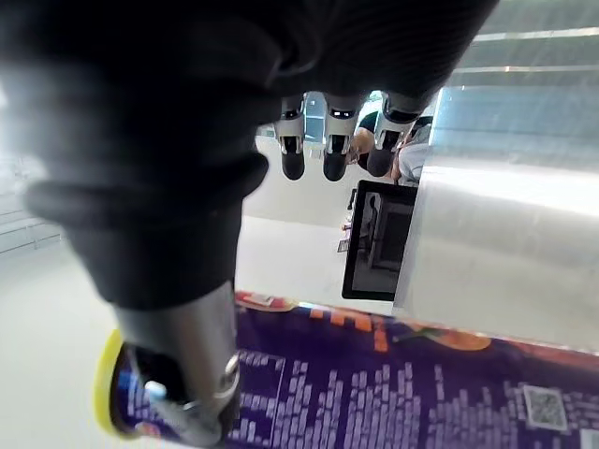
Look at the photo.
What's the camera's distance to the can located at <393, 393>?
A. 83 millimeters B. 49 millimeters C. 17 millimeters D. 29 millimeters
A
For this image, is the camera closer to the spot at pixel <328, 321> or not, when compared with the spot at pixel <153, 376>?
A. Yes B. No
B
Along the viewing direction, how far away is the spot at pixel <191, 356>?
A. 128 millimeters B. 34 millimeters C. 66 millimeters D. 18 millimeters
C
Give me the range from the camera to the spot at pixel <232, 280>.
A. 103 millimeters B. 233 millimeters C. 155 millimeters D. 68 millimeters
D
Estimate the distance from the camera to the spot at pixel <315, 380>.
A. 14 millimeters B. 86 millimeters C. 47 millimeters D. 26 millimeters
B
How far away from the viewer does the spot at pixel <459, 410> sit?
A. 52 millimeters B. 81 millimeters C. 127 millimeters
B
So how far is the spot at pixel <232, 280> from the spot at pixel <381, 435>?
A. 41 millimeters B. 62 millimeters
B
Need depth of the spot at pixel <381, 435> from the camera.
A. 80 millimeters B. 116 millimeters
A
